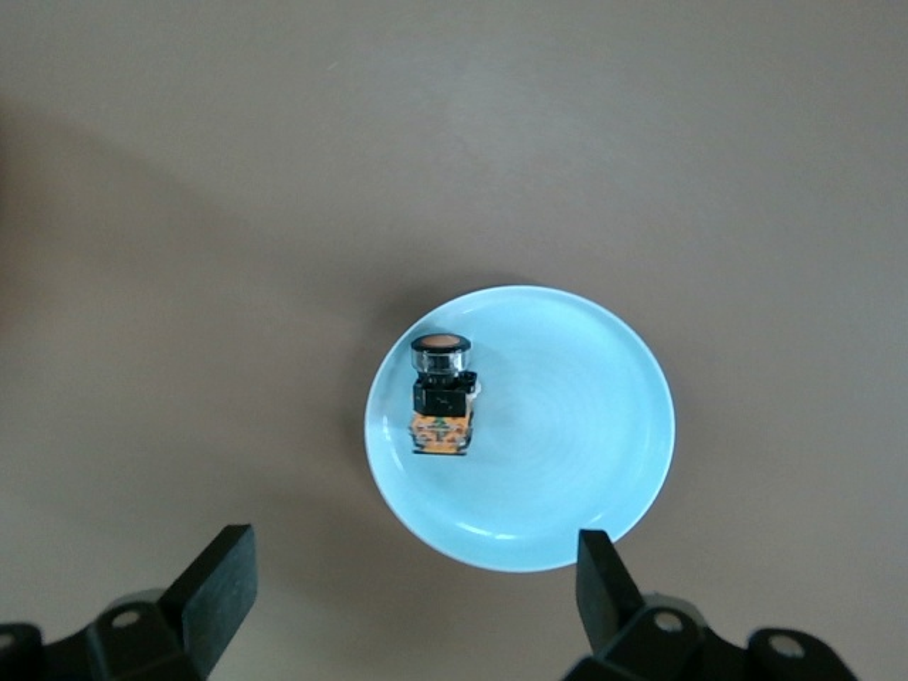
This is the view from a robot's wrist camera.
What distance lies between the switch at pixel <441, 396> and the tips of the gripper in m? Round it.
0.15 meters
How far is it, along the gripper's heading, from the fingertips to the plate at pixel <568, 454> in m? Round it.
0.18 meters
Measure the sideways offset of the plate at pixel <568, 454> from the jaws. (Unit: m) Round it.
0.08 meters to the right
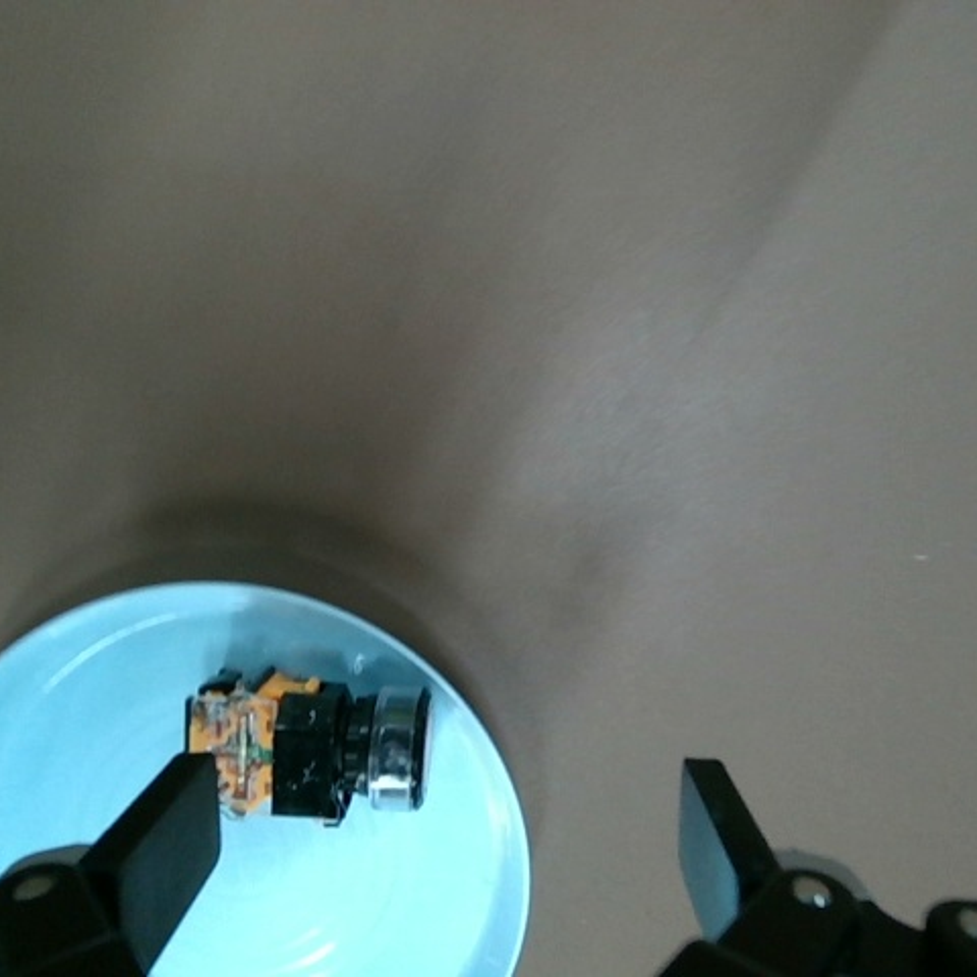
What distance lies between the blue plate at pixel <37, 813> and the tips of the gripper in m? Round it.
0.16 meters
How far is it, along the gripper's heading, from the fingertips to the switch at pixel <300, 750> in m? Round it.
0.05 meters
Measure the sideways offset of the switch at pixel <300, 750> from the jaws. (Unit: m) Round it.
0.05 meters to the left
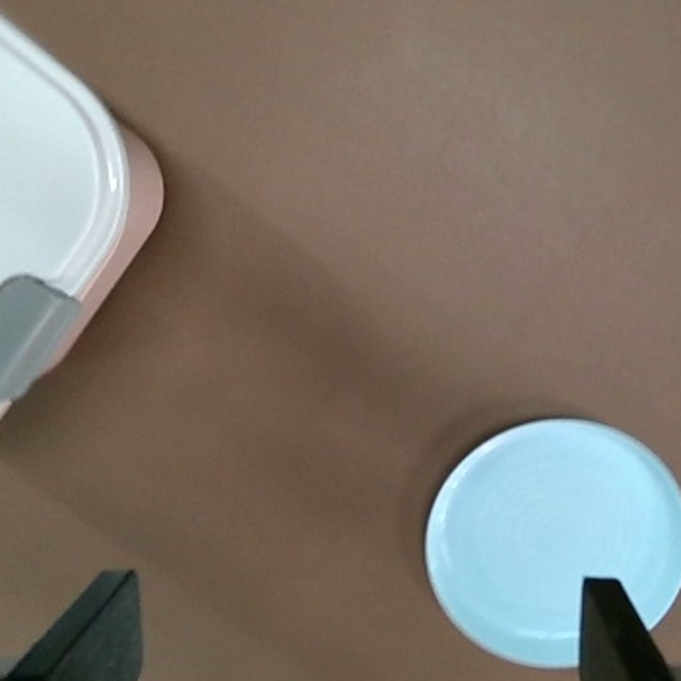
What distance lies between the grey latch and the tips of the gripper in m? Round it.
0.28 meters
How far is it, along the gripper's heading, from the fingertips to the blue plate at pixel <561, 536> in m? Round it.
0.36 meters
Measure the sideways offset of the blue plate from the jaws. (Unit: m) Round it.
0.12 meters to the right
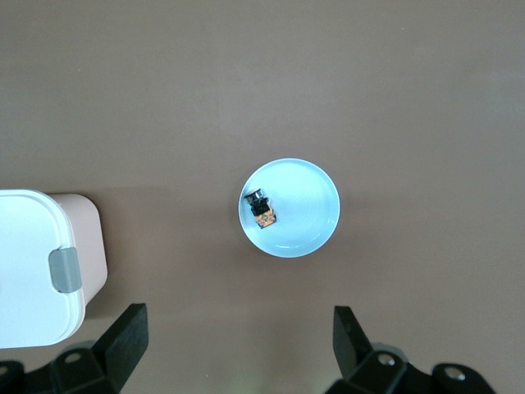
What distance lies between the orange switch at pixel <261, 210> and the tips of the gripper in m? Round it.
0.40 meters
